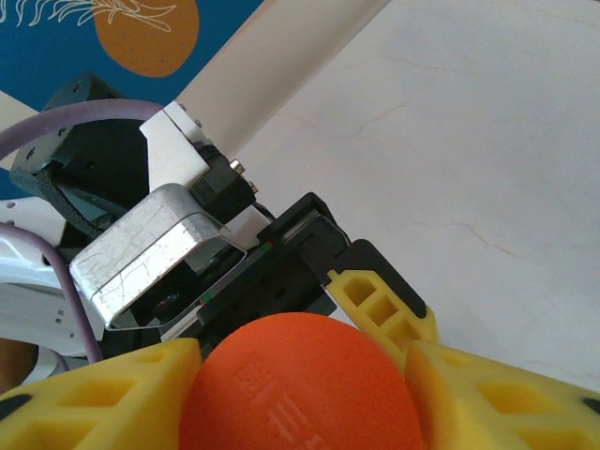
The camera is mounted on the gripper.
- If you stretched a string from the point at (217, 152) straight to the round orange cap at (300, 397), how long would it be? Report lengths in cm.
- It's about 8.6 cm.
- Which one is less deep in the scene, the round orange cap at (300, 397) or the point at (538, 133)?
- Going with the round orange cap at (300, 397).
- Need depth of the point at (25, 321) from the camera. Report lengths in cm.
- About 42.1 cm from the camera.
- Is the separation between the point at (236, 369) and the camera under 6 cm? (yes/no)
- No.
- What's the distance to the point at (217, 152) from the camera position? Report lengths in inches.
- The depth is 5.0 in.
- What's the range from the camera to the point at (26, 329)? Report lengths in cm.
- It's 42.3 cm away.
